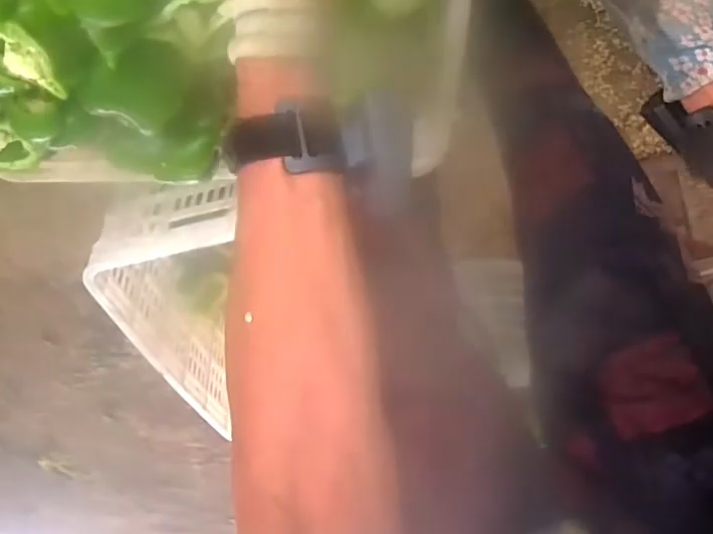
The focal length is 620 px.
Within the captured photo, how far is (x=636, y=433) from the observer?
13.61 inches

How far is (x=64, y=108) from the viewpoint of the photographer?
466 millimetres

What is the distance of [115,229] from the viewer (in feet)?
2.444

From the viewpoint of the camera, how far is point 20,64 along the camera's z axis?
394 mm
